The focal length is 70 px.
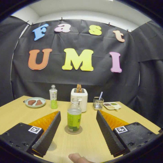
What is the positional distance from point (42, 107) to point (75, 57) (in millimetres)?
675

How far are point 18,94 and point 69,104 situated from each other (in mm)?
728

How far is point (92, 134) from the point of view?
263 millimetres

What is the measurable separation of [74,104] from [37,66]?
0.717m

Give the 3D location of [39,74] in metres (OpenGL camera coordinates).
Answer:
(-0.476, 0.092, -0.724)

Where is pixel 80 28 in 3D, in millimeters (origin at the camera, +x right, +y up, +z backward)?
(1, 878, -777)

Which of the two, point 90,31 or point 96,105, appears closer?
point 96,105

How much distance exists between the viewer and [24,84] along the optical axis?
27.27 inches

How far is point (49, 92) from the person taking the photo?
0.747m

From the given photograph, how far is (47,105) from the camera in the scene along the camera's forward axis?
0.557 metres

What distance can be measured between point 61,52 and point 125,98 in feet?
3.482

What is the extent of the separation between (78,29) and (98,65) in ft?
2.223

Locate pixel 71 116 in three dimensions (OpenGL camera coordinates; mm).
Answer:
(-41, -162, -266)

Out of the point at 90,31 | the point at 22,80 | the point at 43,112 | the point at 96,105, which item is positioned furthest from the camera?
the point at 90,31

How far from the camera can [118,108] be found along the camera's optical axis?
547mm

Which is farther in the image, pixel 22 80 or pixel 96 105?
pixel 22 80

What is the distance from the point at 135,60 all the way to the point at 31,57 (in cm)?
142.5

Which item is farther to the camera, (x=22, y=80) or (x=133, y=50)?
(x=133, y=50)

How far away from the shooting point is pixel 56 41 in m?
0.746

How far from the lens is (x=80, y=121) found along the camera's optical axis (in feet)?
0.935

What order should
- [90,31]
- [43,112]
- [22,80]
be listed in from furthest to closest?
[90,31] → [22,80] → [43,112]

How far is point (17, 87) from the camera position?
0.671 meters

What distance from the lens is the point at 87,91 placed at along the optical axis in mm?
797
